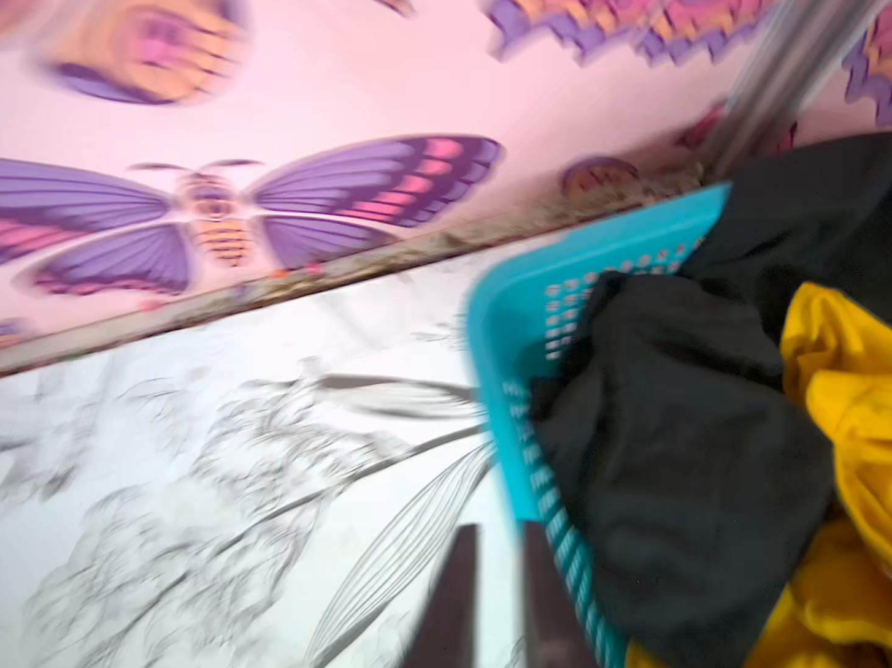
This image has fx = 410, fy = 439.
left or right: which way does the black t-shirt at (685, 429) go to reach the teal basket at (511, 311)?
Answer: Left.
From the teal basket at (511, 311), which vertical direction in the image leads to the black t-shirt at (685, 429)? Say up or down.
Answer: Down.
Moving forward 30 cm, would the gripper's fingertips go farther than the teal basket at (511, 311)? Return a boolean.
Answer: True
Would a 5 cm advance along the gripper axis move the fingertips beyond the level of the black t-shirt at (685, 429)? Return a boolean.
Answer: False
